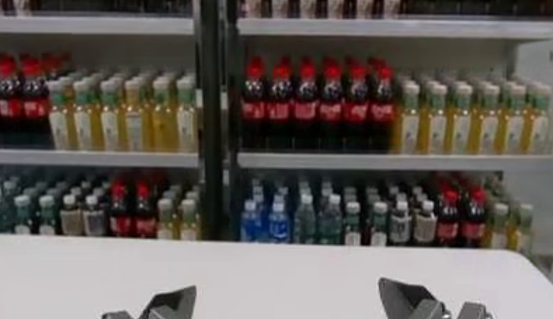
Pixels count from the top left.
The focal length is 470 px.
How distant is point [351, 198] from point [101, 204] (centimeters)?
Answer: Approximately 75 cm
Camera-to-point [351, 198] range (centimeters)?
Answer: Approximately 140 cm
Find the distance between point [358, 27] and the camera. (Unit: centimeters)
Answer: Approximately 123 cm
